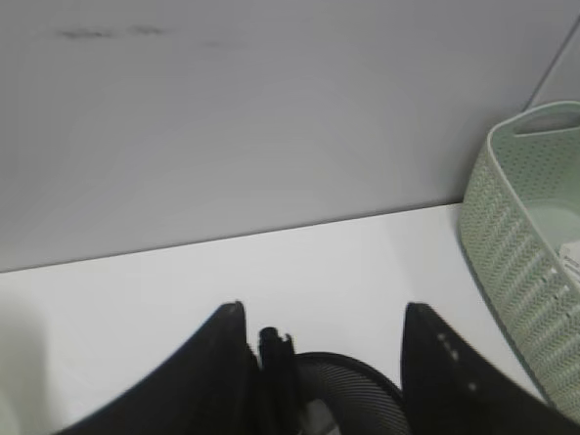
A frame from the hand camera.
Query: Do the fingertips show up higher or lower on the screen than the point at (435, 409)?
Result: higher
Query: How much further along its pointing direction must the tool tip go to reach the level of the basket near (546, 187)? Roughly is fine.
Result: 27 centimeters
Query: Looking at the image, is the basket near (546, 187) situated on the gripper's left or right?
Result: right
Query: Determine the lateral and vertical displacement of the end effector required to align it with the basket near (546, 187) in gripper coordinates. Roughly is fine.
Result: 18 centimeters to the right and 5 centimeters down
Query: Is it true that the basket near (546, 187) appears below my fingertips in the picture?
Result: no
